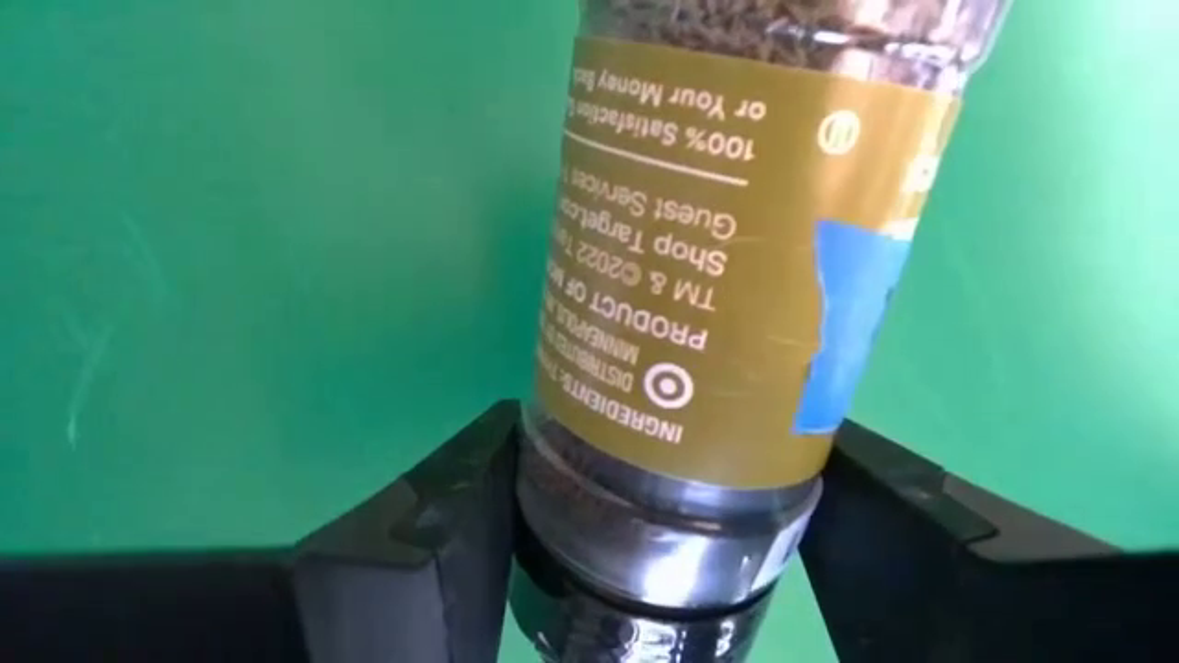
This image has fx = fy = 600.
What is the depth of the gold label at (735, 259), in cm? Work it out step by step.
Actual size ≈ 5.0 cm
Edge pixels: (700, 479), (768, 65)
Size in the image = √((768 − 700)² + (479 − 65)²) = 420 px
Distance from the camera = focal length × actual size ÷ size in the image = 600 × 5.0 ÷ 420 = 7.1 cm
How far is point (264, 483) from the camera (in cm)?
14.7
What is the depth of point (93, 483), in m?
0.139
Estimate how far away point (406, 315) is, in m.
0.154
